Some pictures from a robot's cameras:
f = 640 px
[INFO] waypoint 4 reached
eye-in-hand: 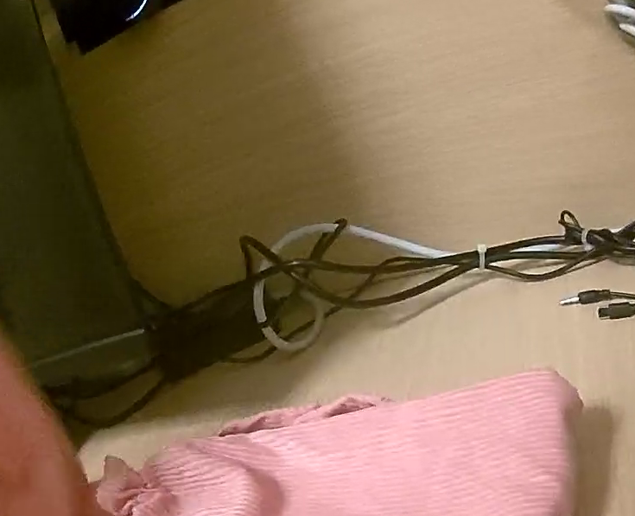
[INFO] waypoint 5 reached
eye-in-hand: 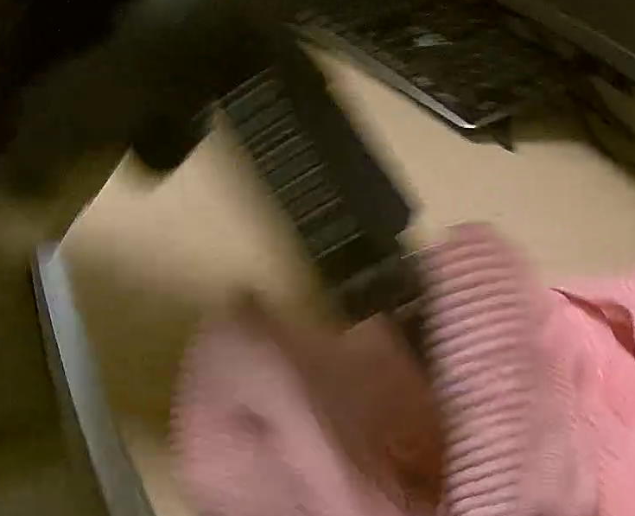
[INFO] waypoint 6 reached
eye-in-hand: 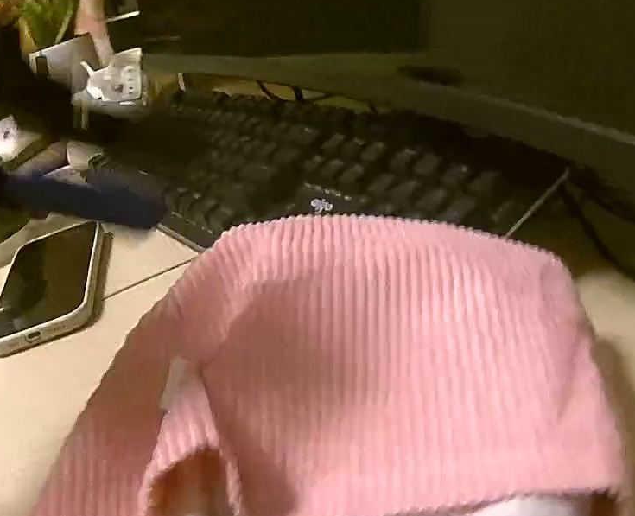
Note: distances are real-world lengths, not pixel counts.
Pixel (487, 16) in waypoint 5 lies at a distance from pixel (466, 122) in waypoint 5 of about 6.6 in.
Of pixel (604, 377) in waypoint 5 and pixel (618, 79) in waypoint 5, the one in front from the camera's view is pixel (604, 377) in waypoint 5.
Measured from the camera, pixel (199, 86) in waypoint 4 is 22.2 in away.
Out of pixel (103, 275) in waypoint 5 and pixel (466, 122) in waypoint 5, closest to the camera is pixel (103, 275) in waypoint 5.
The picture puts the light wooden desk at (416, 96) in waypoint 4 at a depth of 20.3 in.
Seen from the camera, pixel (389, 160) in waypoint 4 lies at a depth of 21.3 in.
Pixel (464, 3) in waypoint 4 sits 18.7 in from the camera.
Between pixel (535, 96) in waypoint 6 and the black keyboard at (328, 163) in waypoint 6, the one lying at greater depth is the black keyboard at (328, 163) in waypoint 6.
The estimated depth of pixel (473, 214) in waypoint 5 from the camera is 15.5 in.
